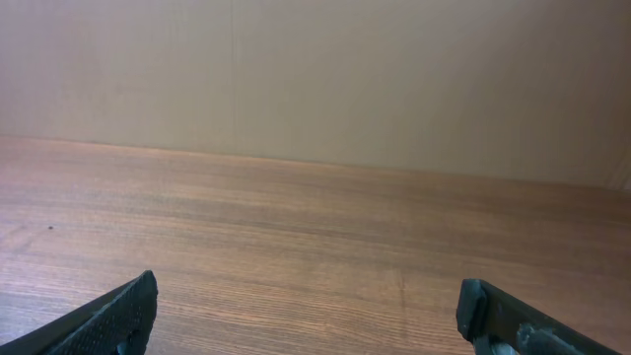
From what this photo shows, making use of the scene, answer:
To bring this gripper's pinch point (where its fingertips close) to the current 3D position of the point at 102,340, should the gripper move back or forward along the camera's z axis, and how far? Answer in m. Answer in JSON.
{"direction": "back", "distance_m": 0.024}

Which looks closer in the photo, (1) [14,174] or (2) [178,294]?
(2) [178,294]

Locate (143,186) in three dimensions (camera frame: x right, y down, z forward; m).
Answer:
(-0.276, 0.016, 0.521)

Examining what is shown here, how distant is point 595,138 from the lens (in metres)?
0.561

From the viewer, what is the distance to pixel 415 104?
0.573 meters

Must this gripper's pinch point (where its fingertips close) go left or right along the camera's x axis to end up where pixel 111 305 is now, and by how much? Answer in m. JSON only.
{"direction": "left", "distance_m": 0.046}

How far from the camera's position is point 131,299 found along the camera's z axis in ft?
0.266

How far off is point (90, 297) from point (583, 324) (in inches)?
19.32

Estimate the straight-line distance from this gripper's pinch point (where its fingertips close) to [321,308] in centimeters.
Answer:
24.3

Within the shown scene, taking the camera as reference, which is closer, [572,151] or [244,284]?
[244,284]

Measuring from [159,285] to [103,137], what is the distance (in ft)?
1.590

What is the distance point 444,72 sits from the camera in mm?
544

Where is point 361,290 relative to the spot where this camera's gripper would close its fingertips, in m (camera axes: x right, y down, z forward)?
(0.053, 0.087, 0.247)

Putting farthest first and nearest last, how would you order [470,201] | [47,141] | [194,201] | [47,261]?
[47,141] → [470,201] → [194,201] → [47,261]

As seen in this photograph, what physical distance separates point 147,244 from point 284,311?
199mm

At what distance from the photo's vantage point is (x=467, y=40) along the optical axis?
1.703 ft

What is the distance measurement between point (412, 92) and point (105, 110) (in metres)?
0.605

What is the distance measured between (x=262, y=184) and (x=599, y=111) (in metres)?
0.589

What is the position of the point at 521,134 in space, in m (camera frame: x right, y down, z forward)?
(0.377, -0.076, 0.573)

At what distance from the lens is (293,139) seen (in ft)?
2.062

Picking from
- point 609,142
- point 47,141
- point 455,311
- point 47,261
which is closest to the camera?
point 455,311

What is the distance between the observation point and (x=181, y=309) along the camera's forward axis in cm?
30.9

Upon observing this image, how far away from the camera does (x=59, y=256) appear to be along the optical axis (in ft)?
1.198

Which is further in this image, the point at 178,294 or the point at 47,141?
the point at 47,141

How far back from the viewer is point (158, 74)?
60.1cm

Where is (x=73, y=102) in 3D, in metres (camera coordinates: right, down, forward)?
(-0.486, -0.152, 0.645)

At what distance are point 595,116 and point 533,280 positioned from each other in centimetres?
36.9
